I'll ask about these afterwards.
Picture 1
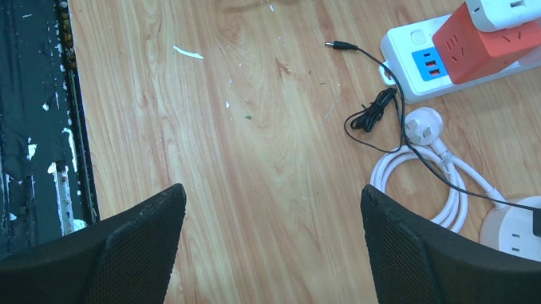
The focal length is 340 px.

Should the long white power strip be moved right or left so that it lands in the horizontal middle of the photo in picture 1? Left.
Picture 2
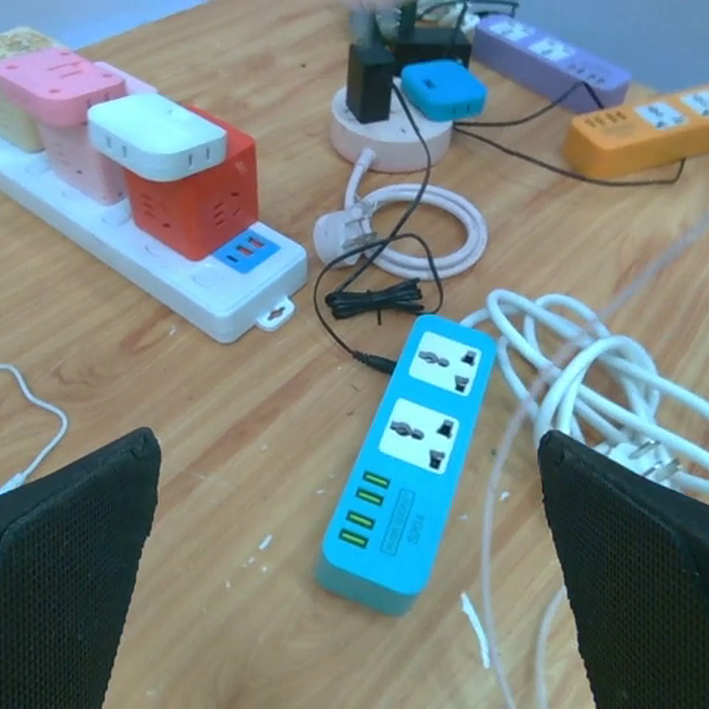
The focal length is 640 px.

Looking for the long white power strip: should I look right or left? Left.
